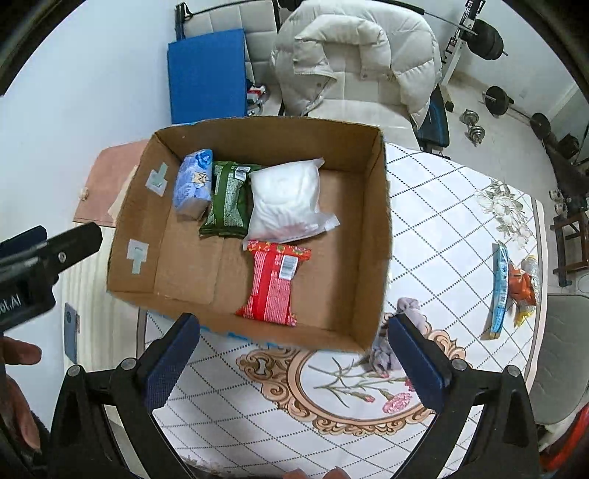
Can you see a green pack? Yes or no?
Yes.

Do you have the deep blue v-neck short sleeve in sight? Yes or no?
No.

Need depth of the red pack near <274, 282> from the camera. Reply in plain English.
Looks like 0.271 m.

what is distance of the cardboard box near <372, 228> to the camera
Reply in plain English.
The camera is 0.261 m from the cardboard box near <372, 228>.

